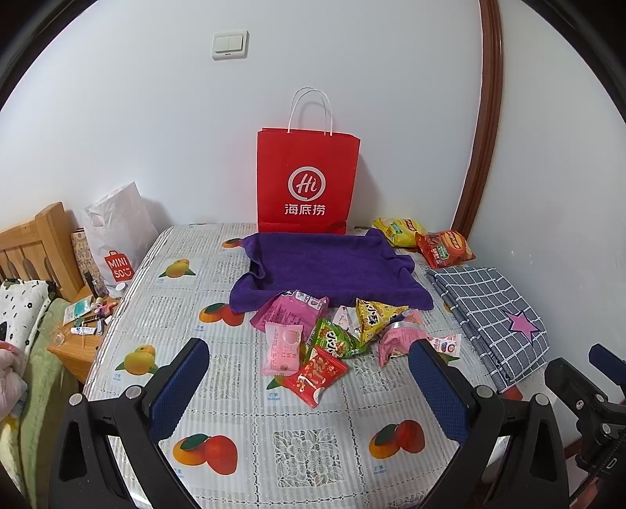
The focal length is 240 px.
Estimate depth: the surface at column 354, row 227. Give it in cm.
Approx. 73.7 centimeters.
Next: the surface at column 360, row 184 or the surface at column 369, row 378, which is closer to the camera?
The surface at column 369, row 378.
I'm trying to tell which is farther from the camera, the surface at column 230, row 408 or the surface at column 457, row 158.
The surface at column 457, row 158.
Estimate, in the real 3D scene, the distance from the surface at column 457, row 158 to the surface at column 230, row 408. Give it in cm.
Approx. 89.7 centimeters.
